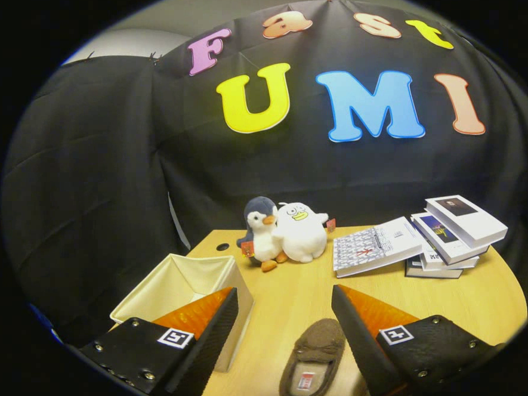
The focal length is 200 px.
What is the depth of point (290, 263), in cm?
59.1
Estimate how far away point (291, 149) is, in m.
0.671
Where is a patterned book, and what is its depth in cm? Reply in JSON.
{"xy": [374, 247], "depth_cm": 48.8}
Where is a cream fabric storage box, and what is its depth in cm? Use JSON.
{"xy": [182, 283], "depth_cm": 41.6}
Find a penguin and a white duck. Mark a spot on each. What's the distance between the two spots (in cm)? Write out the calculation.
Penguin: at (261, 232), depth ≈ 56.3 cm
White duck: at (302, 231), depth ≈ 55.5 cm
Gap across the image ≈ 11.7 cm
Depth gap = 56.3 - 55.5 = 0.8 cm
Total distance = √(gap across the image² + depth gap²) = √(11.7² + 0.8²) = 11.7 cm
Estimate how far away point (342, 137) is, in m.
0.598
